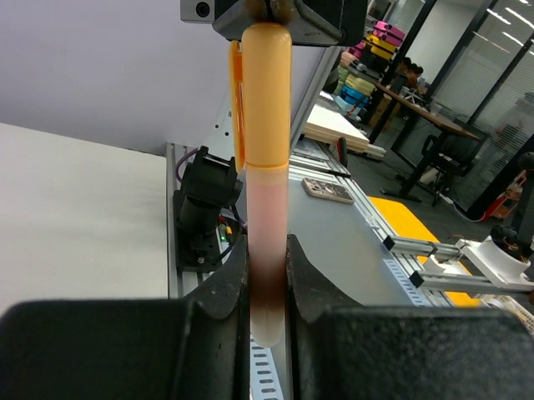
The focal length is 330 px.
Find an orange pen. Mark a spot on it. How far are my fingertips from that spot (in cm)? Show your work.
Where the fingertips would meet: at (268, 242), depth ≈ 14.9 cm
Orange pen: at (260, 70), depth ≈ 9.1 cm
Forward = object depth - fingertip depth = 9.1 - 14.9 = -5.8 cm
Right of the fingertips ≈ -0.1 cm
Down from the fingertips ≈ -5.5 cm
Distance = √(forward² + right² + down²) = √((-5.8)² + (-0.1)² + (-5.5)²) = 8.0 cm
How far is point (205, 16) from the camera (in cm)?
14.6
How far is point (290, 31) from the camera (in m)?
0.100
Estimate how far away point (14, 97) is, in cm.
64.7
